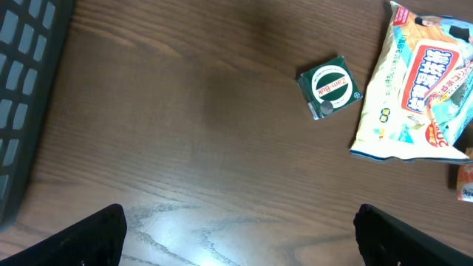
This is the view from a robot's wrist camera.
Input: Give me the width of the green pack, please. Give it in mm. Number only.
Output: 65
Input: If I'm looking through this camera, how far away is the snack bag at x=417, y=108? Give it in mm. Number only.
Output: 295
